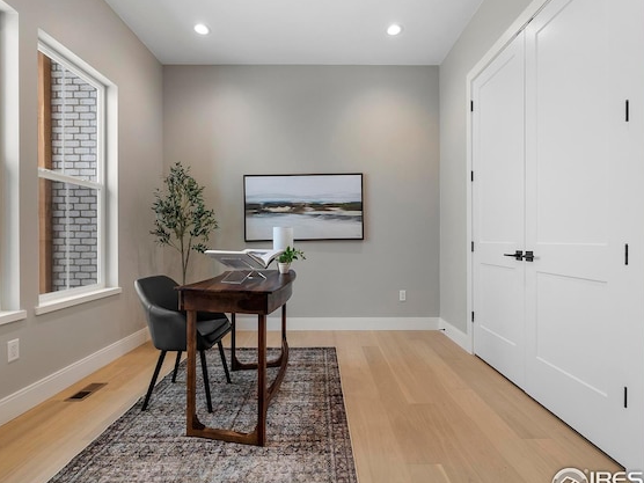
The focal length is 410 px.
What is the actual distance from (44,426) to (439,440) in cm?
209

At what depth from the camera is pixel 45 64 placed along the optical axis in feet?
9.14

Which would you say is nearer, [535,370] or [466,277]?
[535,370]

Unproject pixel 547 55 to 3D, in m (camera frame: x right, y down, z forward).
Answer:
(1.32, -1.09, 2.38)

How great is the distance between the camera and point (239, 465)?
1.84 meters

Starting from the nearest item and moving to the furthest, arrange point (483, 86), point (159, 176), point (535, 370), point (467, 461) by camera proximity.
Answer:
point (467, 461), point (535, 370), point (483, 86), point (159, 176)

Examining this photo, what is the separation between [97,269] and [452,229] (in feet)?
10.8

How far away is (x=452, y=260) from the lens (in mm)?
4136

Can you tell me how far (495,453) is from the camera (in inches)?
75.9

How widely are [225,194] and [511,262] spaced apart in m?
2.98

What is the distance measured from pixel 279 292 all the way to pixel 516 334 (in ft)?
5.63

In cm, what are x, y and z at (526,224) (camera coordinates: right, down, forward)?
(133, -11, 265)

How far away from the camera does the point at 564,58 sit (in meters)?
2.21

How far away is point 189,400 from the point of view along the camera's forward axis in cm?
207

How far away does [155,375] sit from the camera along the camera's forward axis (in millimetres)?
2383

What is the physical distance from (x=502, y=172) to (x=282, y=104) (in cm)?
252

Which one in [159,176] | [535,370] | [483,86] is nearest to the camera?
[535,370]

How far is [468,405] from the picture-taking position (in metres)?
2.48

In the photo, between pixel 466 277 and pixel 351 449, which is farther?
pixel 466 277

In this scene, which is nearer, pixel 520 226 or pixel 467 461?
pixel 467 461

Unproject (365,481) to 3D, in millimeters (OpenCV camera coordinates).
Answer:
(181, 998, 1720)

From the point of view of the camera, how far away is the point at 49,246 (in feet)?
9.17

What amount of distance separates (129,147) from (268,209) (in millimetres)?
1475
